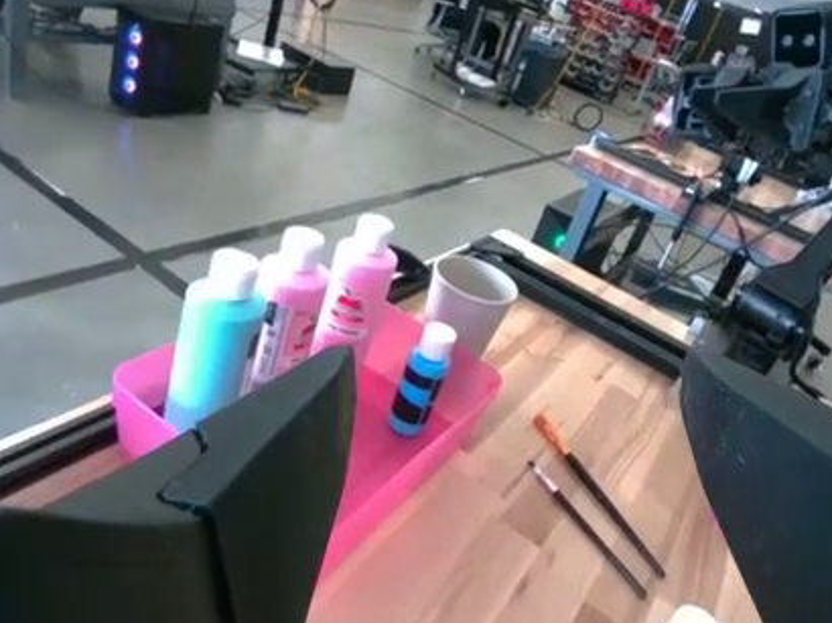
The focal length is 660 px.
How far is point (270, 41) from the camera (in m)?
4.50
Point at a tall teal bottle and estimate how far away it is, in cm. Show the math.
Location: (222, 317)
Endpoints: (180, 334), (253, 348)
Size in the image = sqrt((253 - 180)^2 + (348 - 334)^2) = 74 px
Real size: about 4.4 cm
Depth = focal length * real size / size in the image = 660 * 4.4 / 74 = 39.2 cm
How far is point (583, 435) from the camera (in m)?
0.65
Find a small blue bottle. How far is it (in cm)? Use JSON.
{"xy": [429, 358], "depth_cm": 52.7}
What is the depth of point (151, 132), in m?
3.20
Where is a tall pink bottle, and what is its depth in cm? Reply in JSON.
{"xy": [362, 270], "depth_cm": 51.2}
